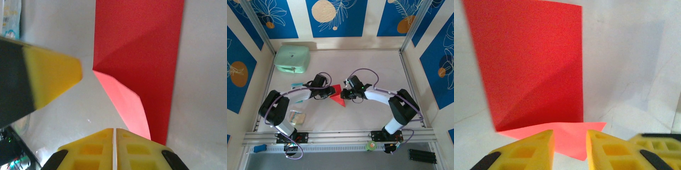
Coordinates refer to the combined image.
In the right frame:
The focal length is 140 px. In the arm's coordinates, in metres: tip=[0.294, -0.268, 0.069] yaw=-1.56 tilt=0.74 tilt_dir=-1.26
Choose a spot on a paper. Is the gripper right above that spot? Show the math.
Paper: pixel (530, 63)
Going straight down, the gripper lands at: (533, 111)
Error right in the picture ≈ 0.000 m
Error up in the picture ≈ 0.046 m
Picture right, in the arm's axes = (cos(yaw), sin(yaw)) = (cos(-1.56), sin(-1.56)) = (0.011, -1.000)
Picture up, in the arm's axes = (-sin(yaw), cos(yaw)) = (1.000, 0.011)
Move = error right × picture right + error up × picture up = 0.000 × (0.011, -1.000) + 0.046 × (1.000, 0.011) = (0.046, 0.001) m
Goal = tip + move = (0.294, -0.268) + (0.046, 0.001) = (0.340, -0.267) m
Distance to move = √(0.046² + 0.001²) = 0.046 m
Lined up (within 0.02 m)? 0.046 ≥ 0.02, so no
